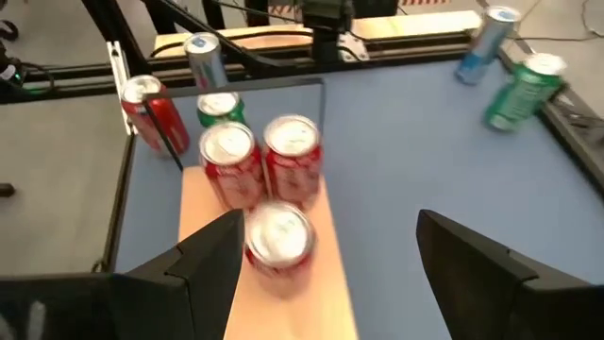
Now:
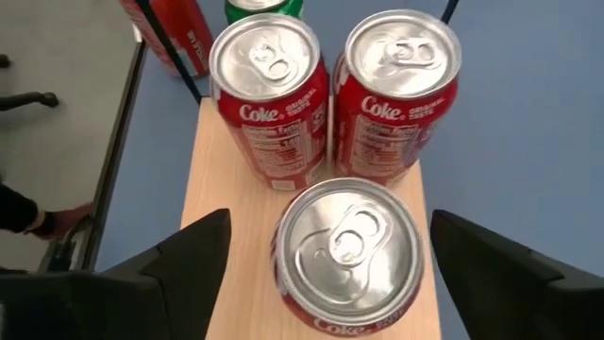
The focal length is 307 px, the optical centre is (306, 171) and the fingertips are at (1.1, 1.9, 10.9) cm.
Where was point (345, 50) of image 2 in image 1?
[265, 136]
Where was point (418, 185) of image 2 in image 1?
[326, 204]
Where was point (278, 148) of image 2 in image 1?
[239, 189]
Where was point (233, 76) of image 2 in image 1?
[212, 153]
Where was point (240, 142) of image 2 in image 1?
[216, 187]
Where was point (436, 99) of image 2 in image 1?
[311, 154]
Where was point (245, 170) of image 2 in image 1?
[217, 207]
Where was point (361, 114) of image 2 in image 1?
[278, 166]
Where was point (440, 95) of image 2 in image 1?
[312, 152]
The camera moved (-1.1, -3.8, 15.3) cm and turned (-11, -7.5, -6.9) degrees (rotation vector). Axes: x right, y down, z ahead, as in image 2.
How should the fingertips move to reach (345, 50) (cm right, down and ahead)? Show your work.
Match in image 1: (265, 136)
Lens distortion: small
Corrected for the turn = (265, 136) rotated by (11, 7.5, 6.9) degrees = (313, 72)
Disparity in x = 313 - 345 = -32 px
Pixels from centre = 313 - 306 = 7 px
Depth = (focal length * move right - pixels from centre * move ahead) / disparity = (307 * (-1.1) - 7 * 15.3) / (-32) = (-337.7 - 107.1) / (-32) = -444.8 / (-32) = 13.9 cm
Right of the camera = (x - centre x) * depth / focal length = (345 - 306) * 13.9 / 307 = 1.8 cm
Down from the camera = (y - centre y) * depth / focal length = (50 - 171) * 13.9 / 307 = -5.5 cm
From the fingertips = (right, down, depth) - fingertips = (1.8, -5.5, 13.9) - (1.1, 1.9, 10.9) = (0.7, -7.4, 3.0) cm
Between the fingers? no
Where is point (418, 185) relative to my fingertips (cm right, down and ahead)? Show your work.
Match in image 1: (326, 204)
Lens distortion: small
Corrected for the turn = (326, 204) rotated by (11, 7.5, 6.9) degrees = (366, 150)
Disparity in x = 366 - 418 = -52 px
Pixels from centre = 366 - 306 = 60 px
Depth = (focal length * move right - pixels from centre * move ahead) / disparity = (307 * (-1.1) - 60 * 15.3) / (-52) = (-337.7 - 918) / (-52) = -1255.7 / (-52) = 24.1 cm
Right of the camera = (x - centre x) * depth / focal length = (418 - 306) * 24.1 / 307 = 8.8 cm
Down from the camera = (y - centre y) * depth / focal length = (185 - 171) * 24.1 / 307 = 1.1 cm
From the fingertips = (right, down, depth) - fingertips = (8.8, 1.1, 24.1) - (1.1, 1.9, 10.9) = (7.7, -0.8, 13.2) cm
Between the fingers? no
